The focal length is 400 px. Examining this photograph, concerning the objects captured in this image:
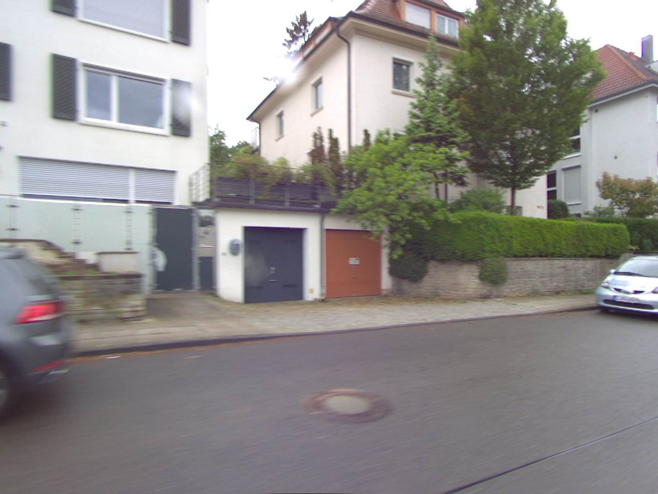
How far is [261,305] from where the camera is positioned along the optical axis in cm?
946

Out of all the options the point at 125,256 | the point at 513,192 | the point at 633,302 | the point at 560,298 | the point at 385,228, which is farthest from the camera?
the point at 513,192

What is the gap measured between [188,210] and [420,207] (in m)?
7.24

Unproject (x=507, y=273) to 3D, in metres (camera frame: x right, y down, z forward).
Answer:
(5.51, 0.80, 12.80)

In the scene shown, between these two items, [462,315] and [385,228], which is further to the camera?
[385,228]

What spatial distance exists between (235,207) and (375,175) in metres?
4.05

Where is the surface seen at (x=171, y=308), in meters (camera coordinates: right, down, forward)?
(-3.18, 1.20, 8.01)

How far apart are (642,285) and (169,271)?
1156 centimetres

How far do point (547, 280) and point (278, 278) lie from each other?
888cm

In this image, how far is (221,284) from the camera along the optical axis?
11142 mm

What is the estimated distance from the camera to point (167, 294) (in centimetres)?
994

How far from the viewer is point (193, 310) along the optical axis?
8039mm

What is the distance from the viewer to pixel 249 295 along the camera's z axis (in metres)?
11.8

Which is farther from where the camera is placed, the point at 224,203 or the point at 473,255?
the point at 473,255

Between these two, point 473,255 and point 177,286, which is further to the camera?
point 473,255

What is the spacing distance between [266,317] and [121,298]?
8.59 feet

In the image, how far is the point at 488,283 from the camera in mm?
12326

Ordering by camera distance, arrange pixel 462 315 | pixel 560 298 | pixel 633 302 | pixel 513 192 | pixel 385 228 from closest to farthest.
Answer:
pixel 462 315, pixel 633 302, pixel 560 298, pixel 385 228, pixel 513 192

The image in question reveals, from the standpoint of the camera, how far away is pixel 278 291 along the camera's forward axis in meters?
12.4

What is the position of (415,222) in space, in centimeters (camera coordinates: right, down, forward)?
(280, -77, 1332)

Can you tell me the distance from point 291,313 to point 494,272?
697cm

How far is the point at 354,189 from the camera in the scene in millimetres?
12112

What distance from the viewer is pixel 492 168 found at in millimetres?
15178
